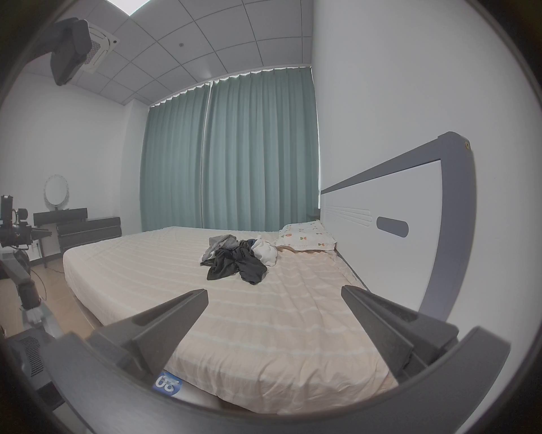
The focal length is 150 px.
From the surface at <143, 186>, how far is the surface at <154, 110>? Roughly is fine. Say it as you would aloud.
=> one hundred sixty-seven centimetres
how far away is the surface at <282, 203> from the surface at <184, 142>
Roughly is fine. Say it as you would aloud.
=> one hundred ninety-five centimetres
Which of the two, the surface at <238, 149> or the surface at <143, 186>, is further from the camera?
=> the surface at <143, 186>
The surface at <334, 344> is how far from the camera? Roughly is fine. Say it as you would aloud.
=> twenty-six centimetres
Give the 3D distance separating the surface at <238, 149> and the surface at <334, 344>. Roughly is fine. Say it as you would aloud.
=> two hundred twenty-one centimetres
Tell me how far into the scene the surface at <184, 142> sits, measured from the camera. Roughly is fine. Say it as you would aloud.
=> two hundred ten centimetres
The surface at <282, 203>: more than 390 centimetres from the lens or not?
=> no
